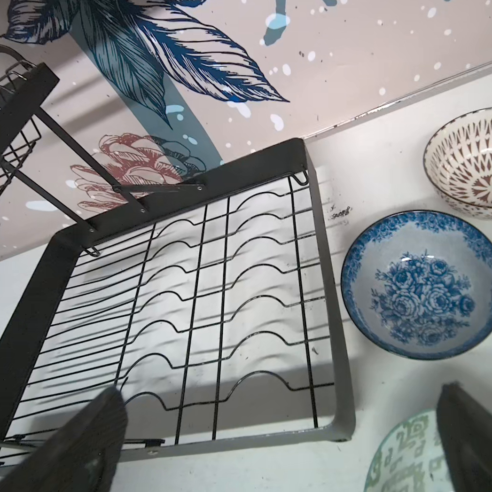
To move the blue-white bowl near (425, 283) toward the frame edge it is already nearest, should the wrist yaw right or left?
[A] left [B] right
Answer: [A] left
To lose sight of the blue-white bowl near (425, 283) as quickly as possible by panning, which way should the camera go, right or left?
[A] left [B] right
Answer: [A] left
